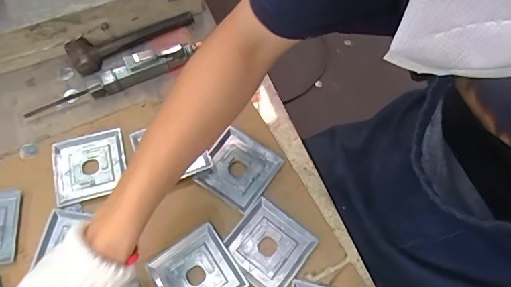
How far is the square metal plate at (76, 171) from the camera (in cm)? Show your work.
Opposite edges: (53, 176), (126, 158)
True size parallel to the image plane ≈ 9.8 cm
Apparent size = √((126 − 53)² + (176 − 158)²) = 75 px
Focal length ≈ 410 px
Depth = focal length × true size / apparent size = 410 × 9.8 / 75 = 53.6 cm
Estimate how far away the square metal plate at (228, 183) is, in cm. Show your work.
Opposite edges: (258, 141), (219, 197)
True size parallel to the image plane ≈ 8.8 cm
Apparent size = √((258 − 219)² + (197 − 141)²) = 68 px
Depth = focal length × true size / apparent size = 410 × 8.8 / 68 = 53.1 cm
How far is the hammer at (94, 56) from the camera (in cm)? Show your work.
Opposite edges: (71, 64), (190, 13)
True size parallel to the image plane ≈ 19.5 cm
Apparent size = √((190 − 71)² + (64 − 13)²) = 129 px
Depth = focal length × true size / apparent size = 410 × 19.5 / 129 = 62.0 cm
